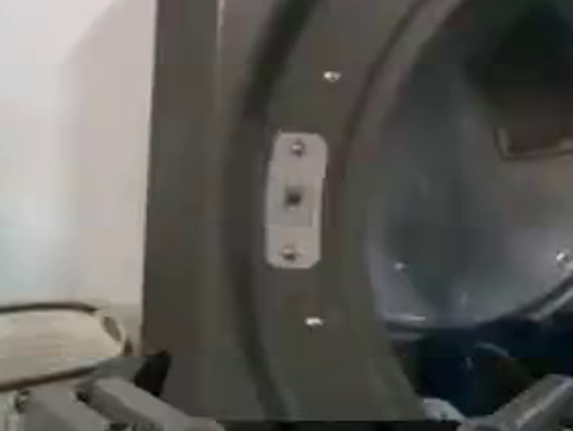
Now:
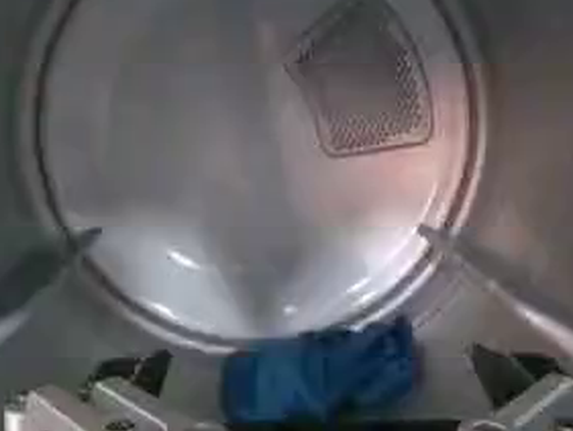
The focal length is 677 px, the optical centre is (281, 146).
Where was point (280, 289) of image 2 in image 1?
[457, 282]
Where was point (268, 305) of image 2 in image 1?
[446, 297]
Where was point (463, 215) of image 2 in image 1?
out of view
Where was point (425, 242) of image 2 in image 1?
out of view
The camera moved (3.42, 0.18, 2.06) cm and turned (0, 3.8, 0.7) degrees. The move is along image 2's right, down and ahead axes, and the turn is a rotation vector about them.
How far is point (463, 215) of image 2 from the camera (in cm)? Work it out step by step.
In image 1: out of view, so can't triangulate
Estimated depth ≈ 13.6 cm
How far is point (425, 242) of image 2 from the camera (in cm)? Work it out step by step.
In image 1: out of view, so can't triangulate
Estimated depth ≈ 14.0 cm
